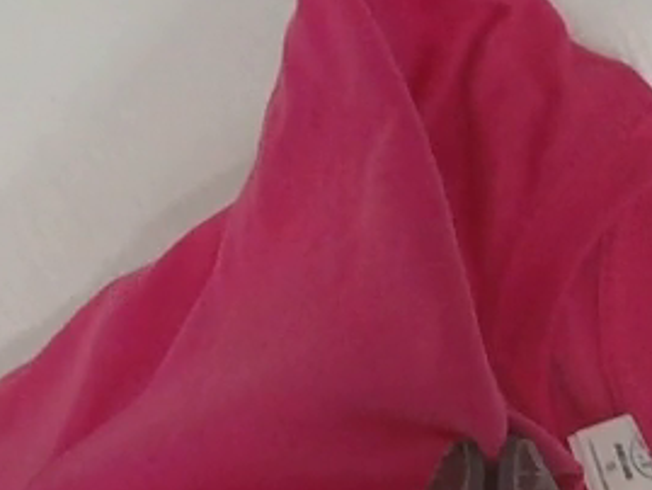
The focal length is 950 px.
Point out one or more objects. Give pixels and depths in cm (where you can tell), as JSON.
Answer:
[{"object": "white label", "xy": [621, 462], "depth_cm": 26.0}, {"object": "shirt", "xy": [376, 287]}]

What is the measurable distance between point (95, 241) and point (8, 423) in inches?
2.55

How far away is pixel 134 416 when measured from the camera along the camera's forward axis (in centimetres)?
25.0

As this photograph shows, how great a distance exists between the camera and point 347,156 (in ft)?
0.75

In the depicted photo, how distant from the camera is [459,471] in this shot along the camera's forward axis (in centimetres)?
12.2

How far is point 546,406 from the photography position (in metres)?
0.27

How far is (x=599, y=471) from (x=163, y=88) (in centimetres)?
18.1

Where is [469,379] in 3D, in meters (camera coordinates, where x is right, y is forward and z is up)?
(0.026, 0.165, -0.024)

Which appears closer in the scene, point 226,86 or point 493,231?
point 493,231

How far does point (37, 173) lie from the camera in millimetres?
331

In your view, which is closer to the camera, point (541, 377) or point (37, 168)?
point (541, 377)

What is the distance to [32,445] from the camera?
0.937 feet

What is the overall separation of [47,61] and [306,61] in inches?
4.36

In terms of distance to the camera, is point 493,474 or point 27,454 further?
point 27,454

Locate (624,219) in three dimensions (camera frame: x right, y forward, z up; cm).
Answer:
(8.5, 26.1, 0.8)

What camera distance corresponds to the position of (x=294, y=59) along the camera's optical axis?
25.6 centimetres

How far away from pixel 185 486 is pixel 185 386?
0.082ft

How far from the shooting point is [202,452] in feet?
0.72
